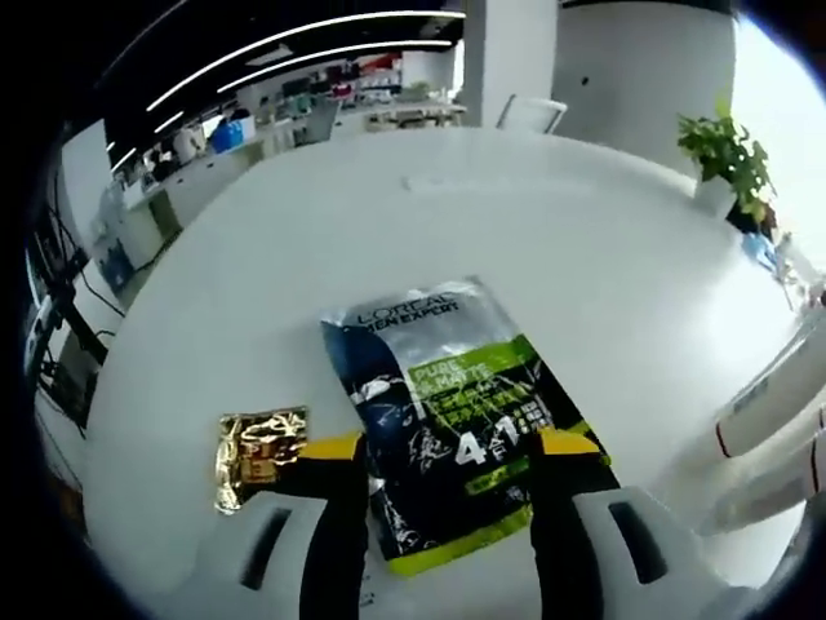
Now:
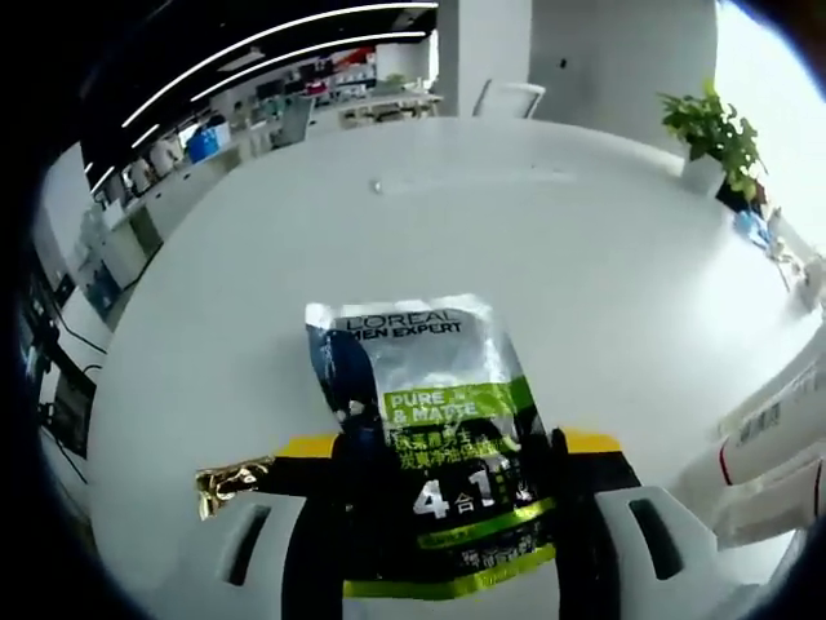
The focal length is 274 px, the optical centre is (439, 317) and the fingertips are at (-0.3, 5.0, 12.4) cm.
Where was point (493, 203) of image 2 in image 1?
[514, 208]
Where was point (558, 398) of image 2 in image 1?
[567, 374]
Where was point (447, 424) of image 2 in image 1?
[468, 384]
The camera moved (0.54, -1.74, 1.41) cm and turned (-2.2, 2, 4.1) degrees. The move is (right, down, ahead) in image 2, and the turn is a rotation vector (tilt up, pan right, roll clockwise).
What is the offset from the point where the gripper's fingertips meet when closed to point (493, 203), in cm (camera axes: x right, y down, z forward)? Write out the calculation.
In image 1: (514, 208)
Lens distortion: too large to triangulate
Depth by eye ~ 27.0 cm
Right of the camera ~ 5.8 cm
Down from the camera ~ -12.1 cm
From the fingertips = (right, down, depth) - fingertips = (5.8, -12.1, 27.0) - (-0.3, 5.0, 12.4) = (6.1, -17.1, 14.6) cm
If I closed now, would that point be between the fingertips? no
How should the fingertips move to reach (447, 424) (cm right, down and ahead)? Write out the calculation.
In image 1: (468, 384)
Lens distortion: too large to triangulate
Depth by eye ~ 11.9 cm
Right of the camera ~ 0.4 cm
Down from the camera ~ 4.9 cm
From the fingertips = (right, down, depth) - fingertips = (0.4, 4.9, 11.9) - (-0.3, 5.0, 12.4) = (0.7, -0.1, -0.5) cm
If I closed now, would that point be between the fingertips? yes
